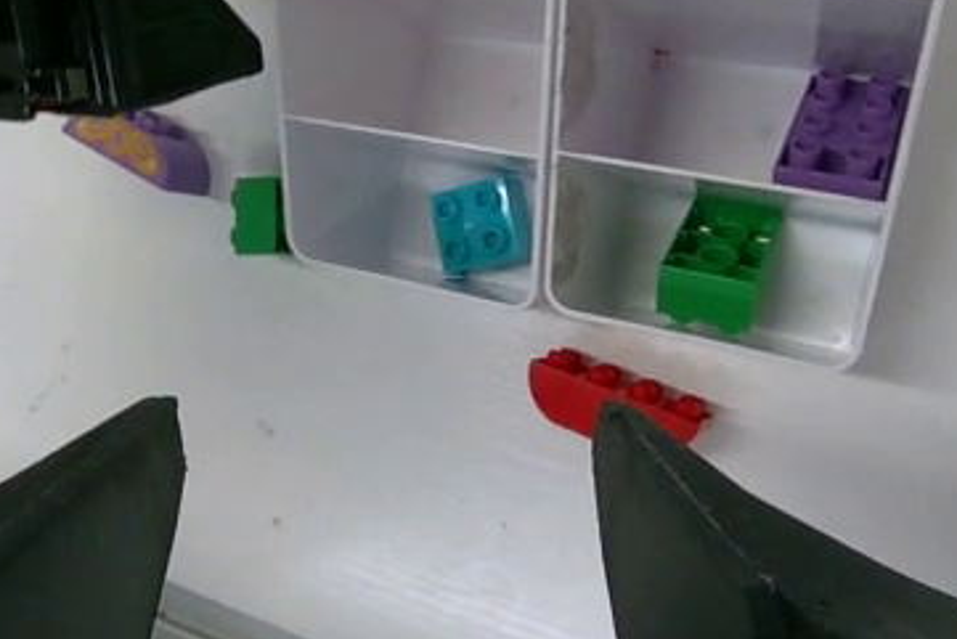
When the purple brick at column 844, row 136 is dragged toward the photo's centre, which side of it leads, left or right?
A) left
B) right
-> A)
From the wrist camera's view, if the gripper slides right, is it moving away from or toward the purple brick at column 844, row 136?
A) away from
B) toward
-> B)
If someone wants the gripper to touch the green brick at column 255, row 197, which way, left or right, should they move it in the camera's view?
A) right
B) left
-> B)
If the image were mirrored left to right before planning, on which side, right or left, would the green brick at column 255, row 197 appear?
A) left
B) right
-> B)
